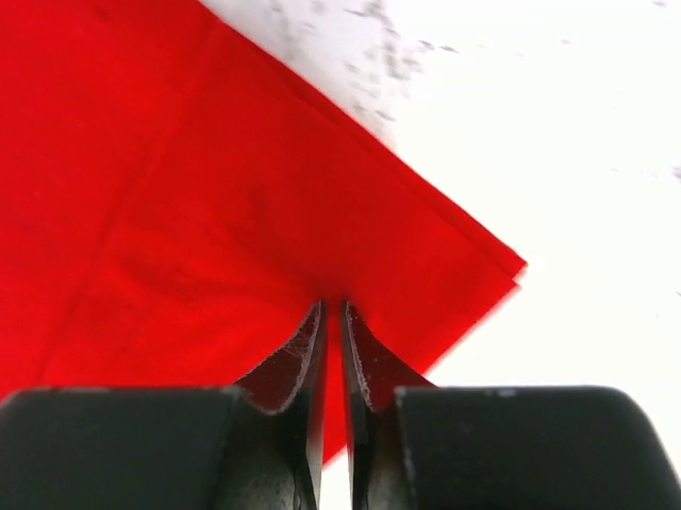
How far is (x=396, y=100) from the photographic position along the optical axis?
0.132 metres

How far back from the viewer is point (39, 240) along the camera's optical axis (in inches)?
5.74

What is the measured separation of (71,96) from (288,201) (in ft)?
0.248

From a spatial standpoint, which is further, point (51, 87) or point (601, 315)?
point (601, 315)

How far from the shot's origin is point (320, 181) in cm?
13.8

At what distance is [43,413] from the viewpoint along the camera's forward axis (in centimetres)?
3.3

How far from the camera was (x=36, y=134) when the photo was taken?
0.440ft

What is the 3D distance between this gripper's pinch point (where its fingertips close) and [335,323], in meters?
0.006

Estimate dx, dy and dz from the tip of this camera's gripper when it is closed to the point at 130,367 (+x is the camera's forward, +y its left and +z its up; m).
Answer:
(0.014, 0.080, -0.023)

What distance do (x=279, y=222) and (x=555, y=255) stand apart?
0.325 feet

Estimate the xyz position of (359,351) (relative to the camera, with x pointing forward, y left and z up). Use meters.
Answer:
(0.104, -0.005, -0.024)

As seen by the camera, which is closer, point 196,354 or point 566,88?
point 566,88

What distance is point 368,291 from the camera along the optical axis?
150mm

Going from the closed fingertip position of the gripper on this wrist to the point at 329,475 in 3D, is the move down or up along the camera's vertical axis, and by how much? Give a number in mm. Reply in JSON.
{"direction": "down", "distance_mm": 78}

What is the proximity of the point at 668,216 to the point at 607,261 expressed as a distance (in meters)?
0.025

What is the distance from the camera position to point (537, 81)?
129 mm

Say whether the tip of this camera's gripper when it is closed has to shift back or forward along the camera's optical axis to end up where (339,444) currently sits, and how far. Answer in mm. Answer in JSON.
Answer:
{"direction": "forward", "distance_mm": 24}

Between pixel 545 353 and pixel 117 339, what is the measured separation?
16.6 centimetres

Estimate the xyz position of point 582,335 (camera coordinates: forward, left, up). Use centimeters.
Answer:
(15.9, -9.4, -3.1)

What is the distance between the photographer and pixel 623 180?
0.139 meters

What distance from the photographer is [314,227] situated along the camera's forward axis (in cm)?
14.3

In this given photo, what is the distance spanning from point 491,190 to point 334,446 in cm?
12.0

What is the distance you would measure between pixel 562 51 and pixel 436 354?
0.109 m

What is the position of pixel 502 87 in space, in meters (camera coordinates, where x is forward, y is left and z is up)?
(0.130, -0.052, 0.053)

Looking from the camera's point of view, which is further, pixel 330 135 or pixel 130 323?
pixel 130 323
